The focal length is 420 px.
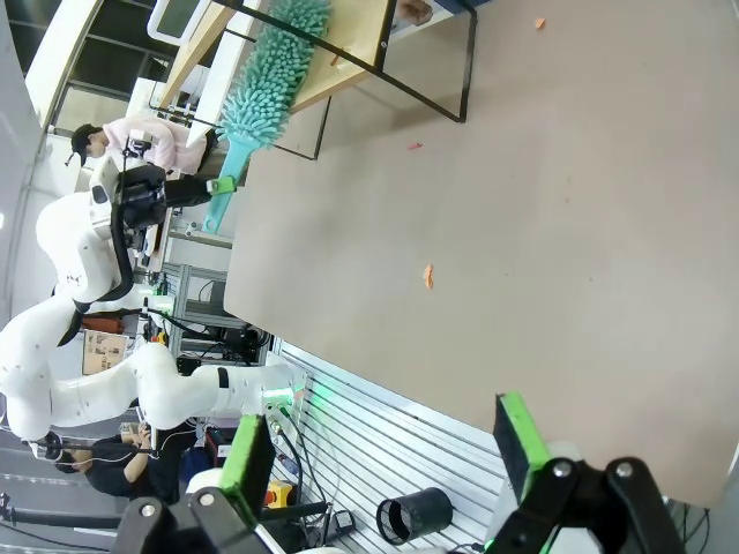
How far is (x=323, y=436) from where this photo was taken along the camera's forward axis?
924 millimetres

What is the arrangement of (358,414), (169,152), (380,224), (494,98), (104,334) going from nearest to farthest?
(494,98), (380,224), (358,414), (169,152), (104,334)

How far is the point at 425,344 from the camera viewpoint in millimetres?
531

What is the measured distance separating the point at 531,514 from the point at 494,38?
1.942 ft

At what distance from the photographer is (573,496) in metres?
0.086

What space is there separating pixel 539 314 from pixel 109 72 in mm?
5602

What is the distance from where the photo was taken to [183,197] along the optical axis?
545mm

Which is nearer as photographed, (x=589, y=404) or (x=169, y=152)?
(x=589, y=404)

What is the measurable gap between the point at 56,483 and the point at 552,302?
15.407ft

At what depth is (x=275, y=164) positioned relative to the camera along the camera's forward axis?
1.005 metres

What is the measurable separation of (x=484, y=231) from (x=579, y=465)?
1.343 feet

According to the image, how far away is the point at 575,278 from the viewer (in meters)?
0.380

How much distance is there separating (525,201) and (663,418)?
0.891ft

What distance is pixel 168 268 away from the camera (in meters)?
2.358

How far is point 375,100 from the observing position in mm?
695

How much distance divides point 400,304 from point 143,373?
60.8 centimetres

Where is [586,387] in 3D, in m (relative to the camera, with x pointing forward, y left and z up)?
(0.354, -0.207, -0.098)

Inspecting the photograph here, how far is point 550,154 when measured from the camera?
0.416 metres

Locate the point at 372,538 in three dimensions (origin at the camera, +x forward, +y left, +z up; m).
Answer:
(0.740, -0.004, -0.516)

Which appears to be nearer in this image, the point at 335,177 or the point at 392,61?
the point at 392,61

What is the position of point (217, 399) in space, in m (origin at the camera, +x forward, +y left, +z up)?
(0.923, 0.365, -0.274)

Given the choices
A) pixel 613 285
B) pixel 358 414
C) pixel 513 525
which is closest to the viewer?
pixel 513 525
